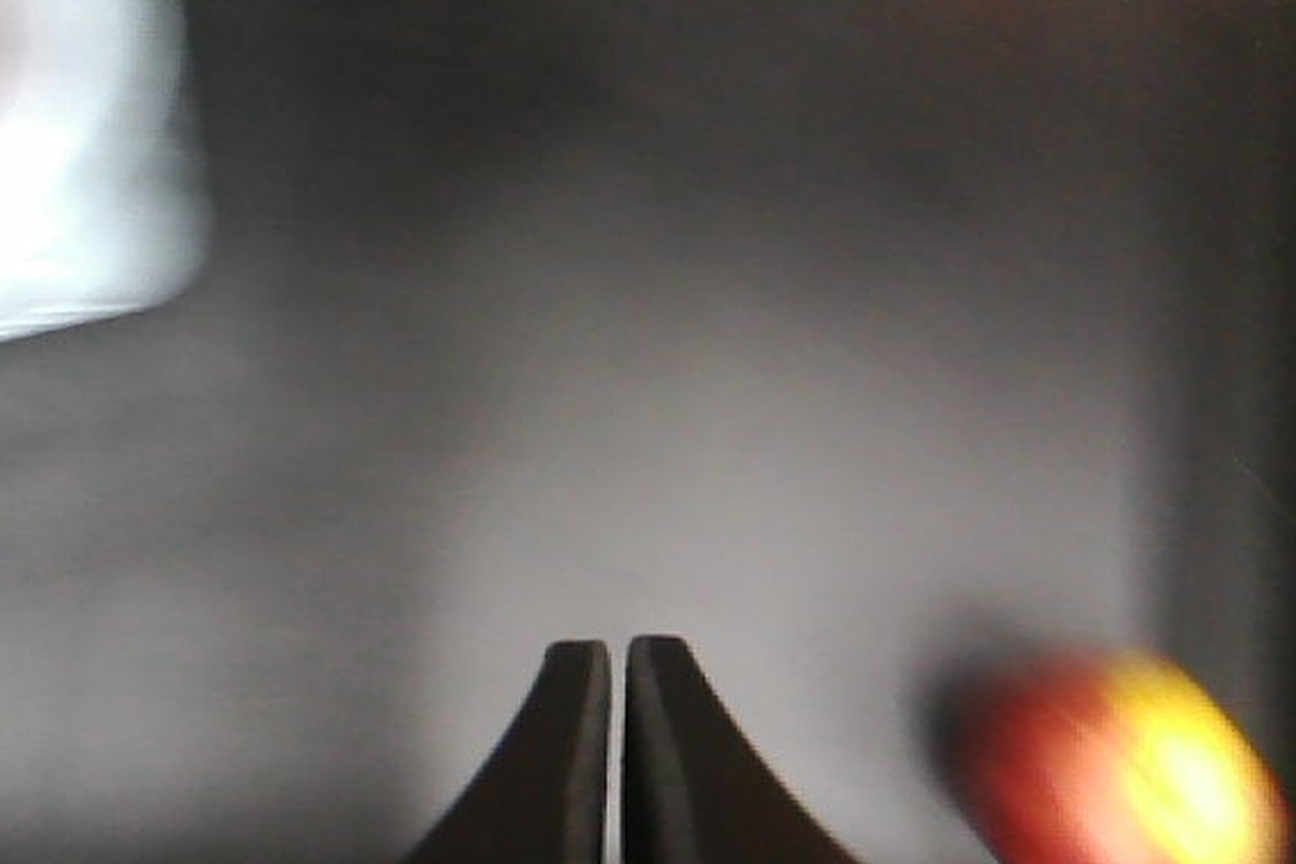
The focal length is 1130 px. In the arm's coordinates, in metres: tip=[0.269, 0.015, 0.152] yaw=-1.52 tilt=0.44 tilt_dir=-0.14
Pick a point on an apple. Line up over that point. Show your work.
Apple: pixel (1107, 778)
Going straight down, the gripper lands at: (530, 574)
Offset right in the image ≈ 0.149 m
Offset up in the image ≈ -0.046 m
Image right, in the arm's axes = (cos(yaw), sin(yaw)) = (cos(-1.52), sin(-1.52)) = (0.051, -0.999)
Image up, in the arm's axes = (-sin(yaw), cos(yaw)) = (0.999, 0.051)
Move = offset right × image right + offset up × image up = 0.149 × (0.051, -0.999) + (-0.046) × (0.999, 0.051) = (-0.038, -0.151) m
New position = tip + move = (0.269, 0.015) + (-0.038, -0.151) = (0.231, -0.136) m
Length of the move = √((-0.038)² + (-0.151)²) = 0.156 m
Lined up already (within 0.02 m)? 0.156 ≥ 0.02, so no
